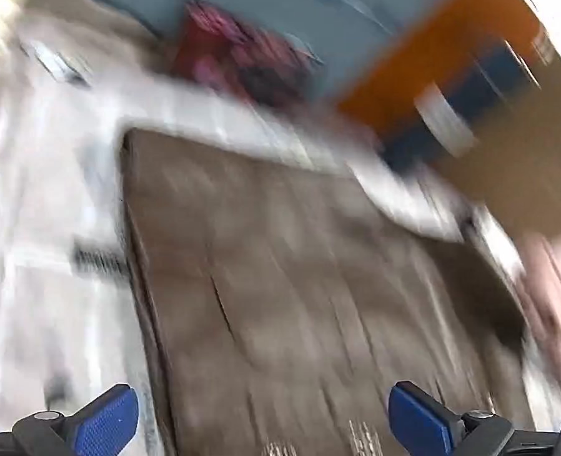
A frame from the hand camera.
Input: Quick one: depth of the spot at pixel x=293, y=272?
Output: Close to 290mm.
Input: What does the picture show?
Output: A blurry view of a brown cloth item lying on a pale surface, with a gripper's two blue-padded fingers at the bottom.
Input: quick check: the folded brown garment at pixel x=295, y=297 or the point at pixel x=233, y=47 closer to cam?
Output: The folded brown garment is in front.
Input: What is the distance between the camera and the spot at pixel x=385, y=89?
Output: Approximately 562mm.
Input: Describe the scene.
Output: A brown piece of fabric, apparently a garment, lies spread on a pale, patterned surface. Around it are blurry items, including a dark red patterned one at the top and orange and dark blue shapes at the upper right. Two blue-padded gripper fingers show at the bottom edge, and the whole view is motion-blurred.
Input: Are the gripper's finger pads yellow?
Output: No, they're blue.
